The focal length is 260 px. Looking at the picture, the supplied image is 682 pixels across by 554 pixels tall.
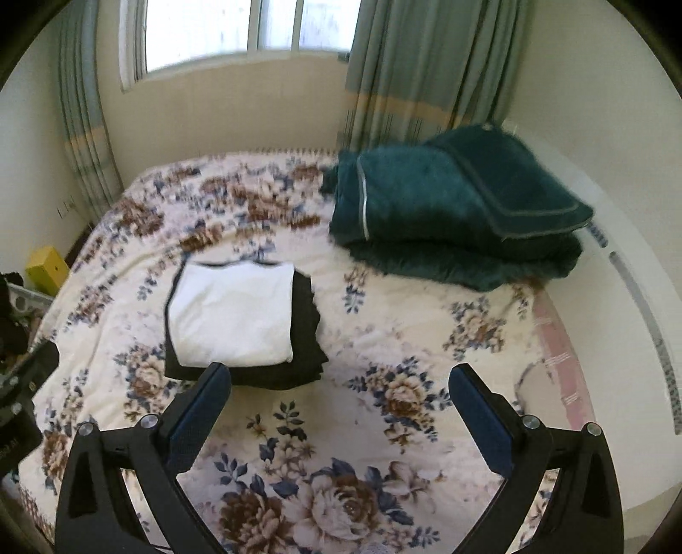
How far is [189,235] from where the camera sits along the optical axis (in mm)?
722

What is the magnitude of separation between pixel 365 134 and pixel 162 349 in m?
1.249

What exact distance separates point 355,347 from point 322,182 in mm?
649

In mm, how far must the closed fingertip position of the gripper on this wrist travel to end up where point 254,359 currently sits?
326

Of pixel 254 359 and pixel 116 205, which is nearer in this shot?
pixel 254 359

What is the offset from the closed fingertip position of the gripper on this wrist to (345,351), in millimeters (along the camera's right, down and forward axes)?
(10, 104, 437)

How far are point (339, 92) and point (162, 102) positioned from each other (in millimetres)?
964

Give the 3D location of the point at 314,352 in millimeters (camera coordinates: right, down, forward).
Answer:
(-46, 118, 470)

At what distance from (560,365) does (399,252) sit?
68.8 centimetres

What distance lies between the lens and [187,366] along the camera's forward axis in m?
0.394

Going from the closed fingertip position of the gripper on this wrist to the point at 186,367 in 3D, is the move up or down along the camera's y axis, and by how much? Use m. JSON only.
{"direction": "down", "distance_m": 0.105}

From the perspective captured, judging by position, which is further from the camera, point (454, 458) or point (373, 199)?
point (373, 199)

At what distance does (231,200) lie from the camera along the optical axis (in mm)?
846

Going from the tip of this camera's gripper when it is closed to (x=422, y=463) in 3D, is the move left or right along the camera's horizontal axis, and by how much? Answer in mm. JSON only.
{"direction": "right", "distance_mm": 163}

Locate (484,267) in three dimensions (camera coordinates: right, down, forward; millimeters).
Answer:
(401, -50, 671)

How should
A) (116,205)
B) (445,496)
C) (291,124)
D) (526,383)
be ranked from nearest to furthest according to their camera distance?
1. (445,496)
2. (526,383)
3. (116,205)
4. (291,124)

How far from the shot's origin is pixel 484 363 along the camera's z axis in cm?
58.8

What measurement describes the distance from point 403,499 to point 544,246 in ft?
2.357

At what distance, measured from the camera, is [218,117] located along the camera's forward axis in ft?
3.583

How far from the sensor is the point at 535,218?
55.6 cm

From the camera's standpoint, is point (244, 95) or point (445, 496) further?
point (244, 95)

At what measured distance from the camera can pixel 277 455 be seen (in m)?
0.409

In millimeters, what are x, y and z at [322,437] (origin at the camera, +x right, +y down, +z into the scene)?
(-33, 284, 447)

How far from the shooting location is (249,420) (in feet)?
1.451

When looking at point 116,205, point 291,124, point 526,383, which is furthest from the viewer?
point 291,124

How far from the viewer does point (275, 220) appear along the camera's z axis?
0.803m

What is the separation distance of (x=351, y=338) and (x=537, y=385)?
573 millimetres
